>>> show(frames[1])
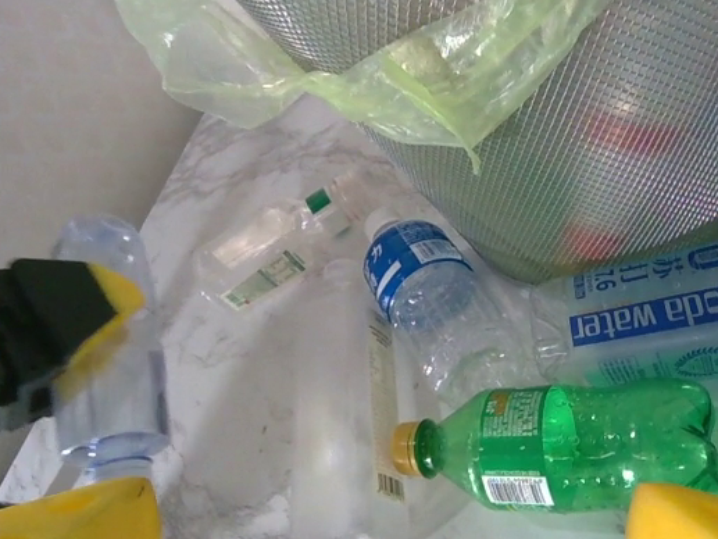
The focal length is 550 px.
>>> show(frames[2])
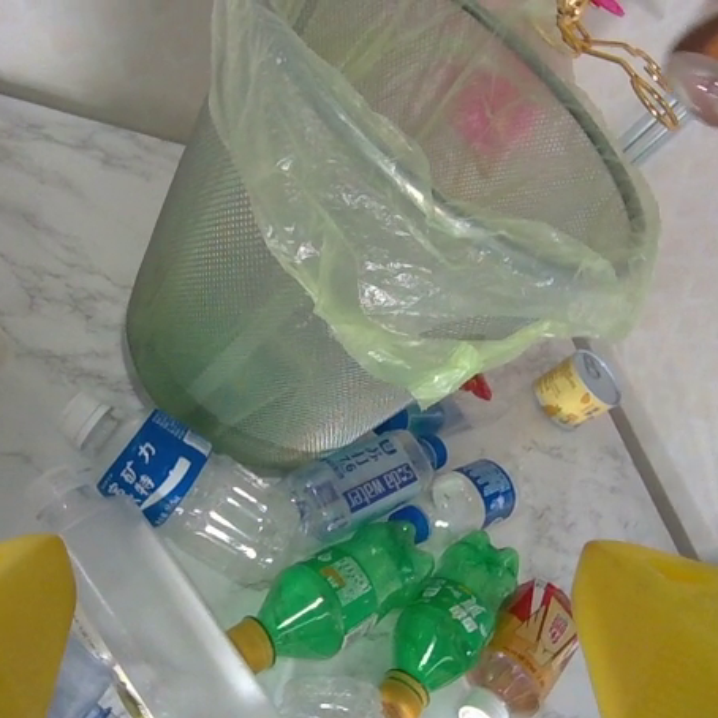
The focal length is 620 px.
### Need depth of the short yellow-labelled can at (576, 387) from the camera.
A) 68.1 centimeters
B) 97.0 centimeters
A) 68.1 centimeters

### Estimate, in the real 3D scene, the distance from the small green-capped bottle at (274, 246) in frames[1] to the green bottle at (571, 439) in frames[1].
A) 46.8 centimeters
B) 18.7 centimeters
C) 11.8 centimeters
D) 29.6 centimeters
D) 29.6 centimeters

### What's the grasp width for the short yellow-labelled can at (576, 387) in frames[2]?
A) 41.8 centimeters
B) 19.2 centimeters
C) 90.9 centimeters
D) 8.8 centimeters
D) 8.8 centimeters

